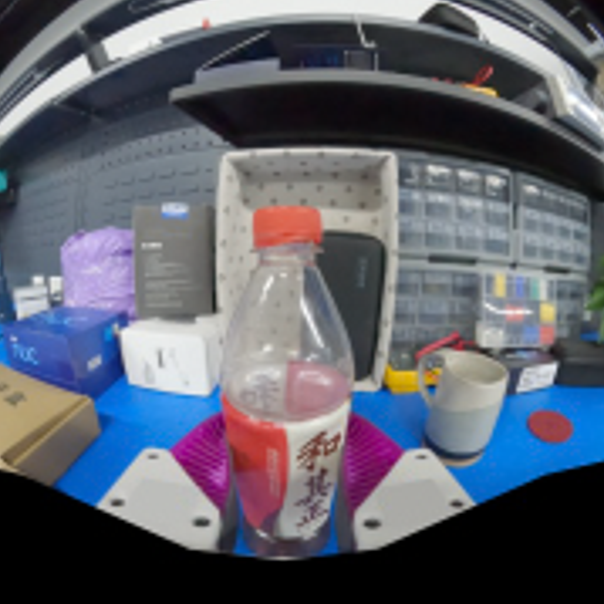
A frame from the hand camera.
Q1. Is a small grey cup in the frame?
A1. yes

